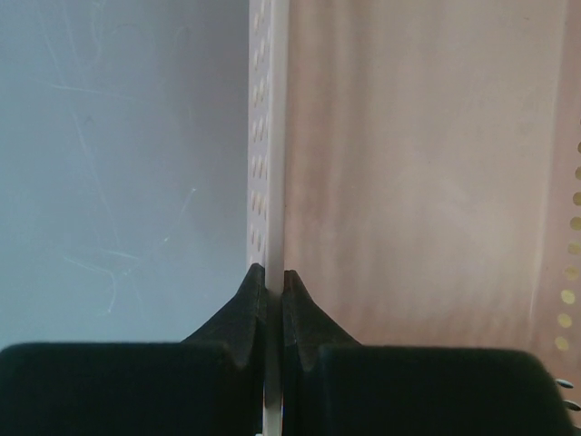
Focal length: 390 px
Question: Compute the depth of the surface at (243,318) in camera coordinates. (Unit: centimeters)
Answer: That's 9.1 centimeters.

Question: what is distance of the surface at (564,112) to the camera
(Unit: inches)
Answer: That's 9.4 inches.

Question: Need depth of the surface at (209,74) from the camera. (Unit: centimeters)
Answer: It's roughly 27.0 centimeters from the lens.

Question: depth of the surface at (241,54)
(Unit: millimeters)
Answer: Somewhere near 291 millimeters.

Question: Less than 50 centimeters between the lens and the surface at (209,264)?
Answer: yes

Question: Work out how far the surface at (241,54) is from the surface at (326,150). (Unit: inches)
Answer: About 5.2 inches apart.

